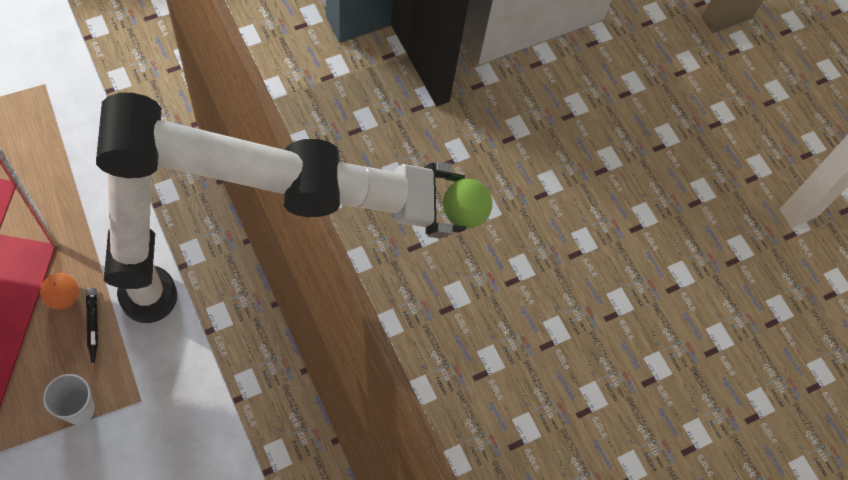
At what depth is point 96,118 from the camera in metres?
1.846

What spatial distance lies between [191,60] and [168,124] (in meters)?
1.186

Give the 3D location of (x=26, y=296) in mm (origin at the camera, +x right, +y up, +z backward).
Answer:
(-675, -96, -1684)

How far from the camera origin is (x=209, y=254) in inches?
106.34

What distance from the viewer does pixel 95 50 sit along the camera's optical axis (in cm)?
294.2

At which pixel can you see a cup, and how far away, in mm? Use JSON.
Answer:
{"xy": [69, 399], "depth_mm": 1618}

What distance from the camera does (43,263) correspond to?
1.711m

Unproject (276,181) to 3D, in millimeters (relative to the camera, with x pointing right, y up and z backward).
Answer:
(-189, 75, -1272)

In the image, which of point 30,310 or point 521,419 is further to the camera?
point 521,419

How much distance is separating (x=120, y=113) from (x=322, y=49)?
6.121ft

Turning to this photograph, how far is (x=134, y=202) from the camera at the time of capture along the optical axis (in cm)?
132.4

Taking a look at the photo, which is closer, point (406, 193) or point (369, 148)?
point (406, 193)

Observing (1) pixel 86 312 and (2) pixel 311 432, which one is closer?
(1) pixel 86 312

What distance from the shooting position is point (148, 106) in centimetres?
121.1

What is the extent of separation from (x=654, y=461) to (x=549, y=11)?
4.337ft

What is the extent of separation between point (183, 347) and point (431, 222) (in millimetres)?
549

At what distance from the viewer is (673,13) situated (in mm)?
3171

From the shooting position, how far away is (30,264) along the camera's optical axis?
5.606 ft
